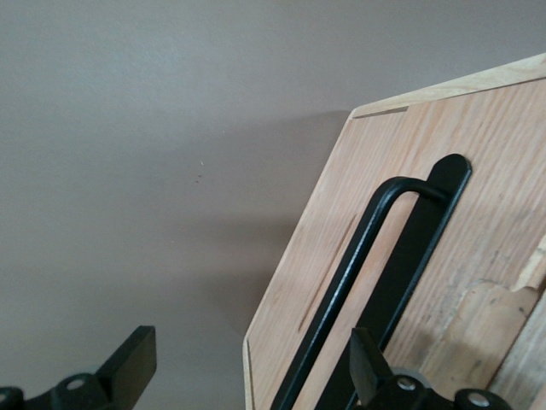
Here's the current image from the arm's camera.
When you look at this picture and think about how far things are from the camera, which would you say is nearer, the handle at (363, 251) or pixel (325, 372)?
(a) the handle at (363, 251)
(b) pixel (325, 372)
(a) the handle at (363, 251)
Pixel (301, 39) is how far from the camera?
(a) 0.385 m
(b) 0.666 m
(a) 0.385 m
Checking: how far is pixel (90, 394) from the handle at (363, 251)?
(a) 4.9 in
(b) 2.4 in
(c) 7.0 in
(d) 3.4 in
(a) 4.9 in
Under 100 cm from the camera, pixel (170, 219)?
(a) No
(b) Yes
(b) Yes
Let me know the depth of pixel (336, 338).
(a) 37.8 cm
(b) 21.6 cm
(b) 21.6 cm
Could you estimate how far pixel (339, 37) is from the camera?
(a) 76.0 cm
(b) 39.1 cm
(b) 39.1 cm
